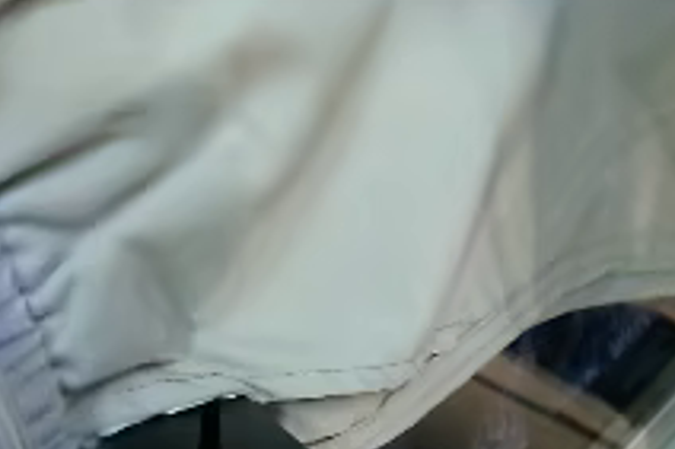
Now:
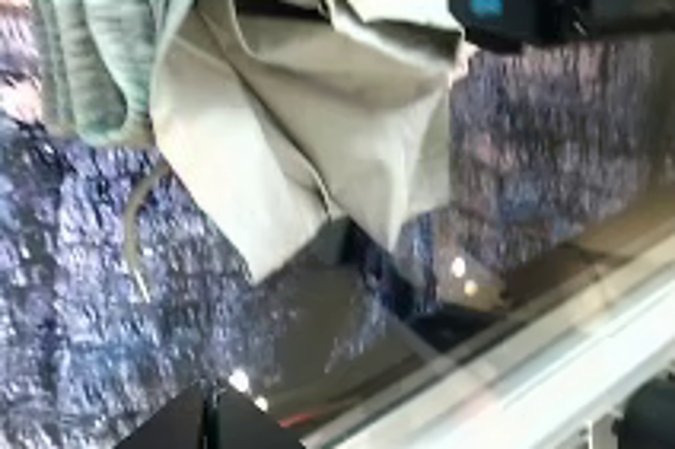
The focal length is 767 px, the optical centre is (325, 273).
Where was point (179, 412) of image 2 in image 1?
on the gripper
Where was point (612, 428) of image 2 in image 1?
out of view
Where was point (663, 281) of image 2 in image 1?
out of view
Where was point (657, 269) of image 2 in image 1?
out of view
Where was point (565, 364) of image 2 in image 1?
out of view
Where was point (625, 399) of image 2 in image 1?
out of view
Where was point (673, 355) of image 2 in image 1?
out of view
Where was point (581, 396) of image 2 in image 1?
out of view
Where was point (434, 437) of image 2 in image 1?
out of view
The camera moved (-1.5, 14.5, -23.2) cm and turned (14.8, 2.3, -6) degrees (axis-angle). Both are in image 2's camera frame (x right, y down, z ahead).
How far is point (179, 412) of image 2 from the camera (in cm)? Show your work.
Same point in image 1: it moves with the camera, so can't triangulate
Depth by eye ≈ 14.1 cm
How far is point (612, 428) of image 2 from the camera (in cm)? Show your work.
Same point in image 1: out of view, so can't triangulate
Depth by eye ≈ 62.3 cm
